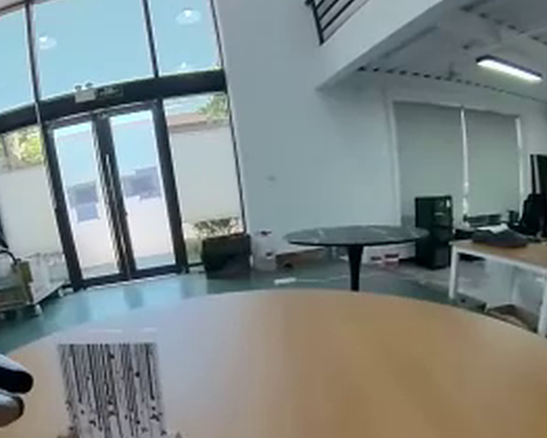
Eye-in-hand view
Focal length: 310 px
Which one is closer to the lens, the surface at (474, 236) or the surface at (165, 226), in this image? Return JSON.
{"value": "surface at (474, 236)"}

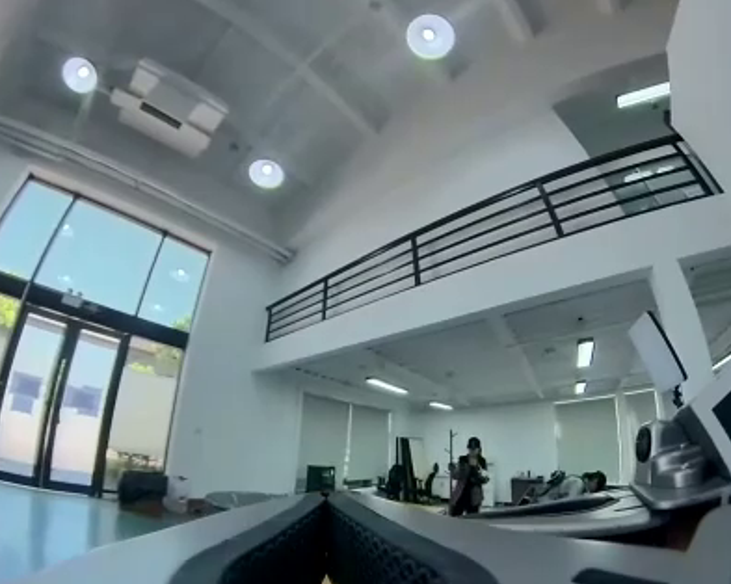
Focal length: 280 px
Which one is closer to the lens, the surface at (80, 188) or the surface at (173, 490), in this image? Return JSON.
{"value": "surface at (173, 490)"}

